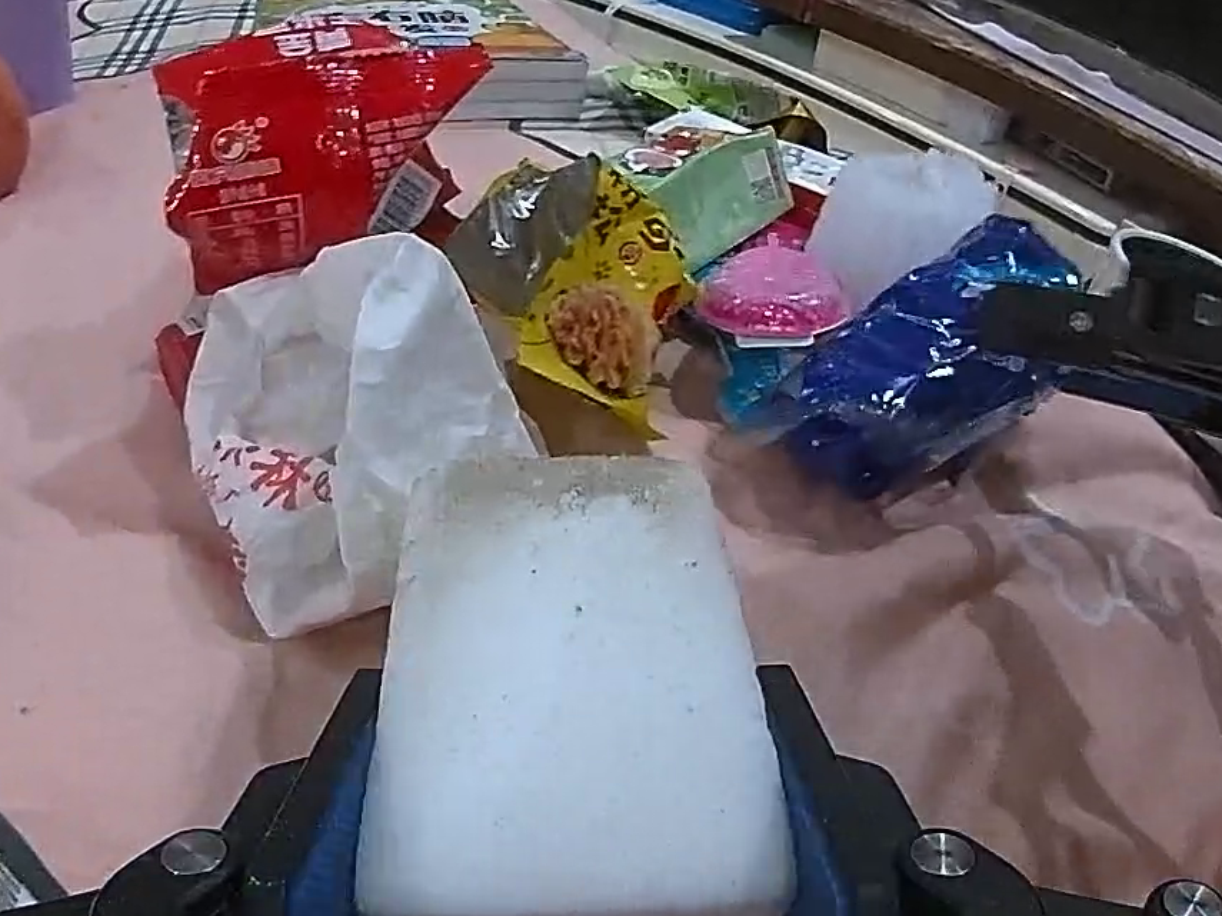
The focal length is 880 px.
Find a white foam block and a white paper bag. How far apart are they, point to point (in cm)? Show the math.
White foam block: pixel (563, 669), depth: about 10.9 cm
White paper bag: pixel (350, 412), depth: about 15.0 cm
Gap in the image plane: about 5.1 cm
Depth gap = 15.0 - 10.9 = 4.1 cm
Distance = sqrt(gap in the image plane^2 + depth gap^2) = sqrt(5.1^2 + 4.1^2) = 6.5 cm
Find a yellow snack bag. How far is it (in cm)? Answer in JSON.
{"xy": [592, 283], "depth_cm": 21.5}
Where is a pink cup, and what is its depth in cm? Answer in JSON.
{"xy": [771, 299], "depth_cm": 24.1}
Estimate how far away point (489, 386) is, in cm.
17.4
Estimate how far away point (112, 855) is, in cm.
12.8
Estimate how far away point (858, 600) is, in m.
0.196
